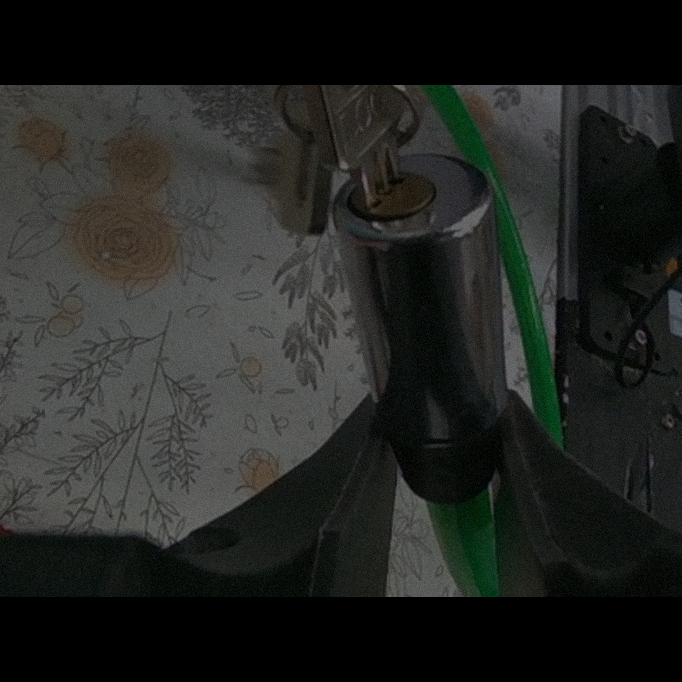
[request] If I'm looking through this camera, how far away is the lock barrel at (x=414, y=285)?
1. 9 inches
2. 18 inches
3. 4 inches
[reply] 3. 4 inches
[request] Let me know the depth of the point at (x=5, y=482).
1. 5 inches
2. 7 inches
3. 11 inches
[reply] 3. 11 inches
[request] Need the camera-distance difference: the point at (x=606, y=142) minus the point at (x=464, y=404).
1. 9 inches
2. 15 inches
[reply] 2. 15 inches
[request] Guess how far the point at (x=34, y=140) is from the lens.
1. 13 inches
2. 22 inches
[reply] 1. 13 inches
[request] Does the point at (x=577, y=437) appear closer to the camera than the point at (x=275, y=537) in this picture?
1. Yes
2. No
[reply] 2. No
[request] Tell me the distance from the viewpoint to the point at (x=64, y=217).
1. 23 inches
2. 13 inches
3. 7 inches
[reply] 2. 13 inches
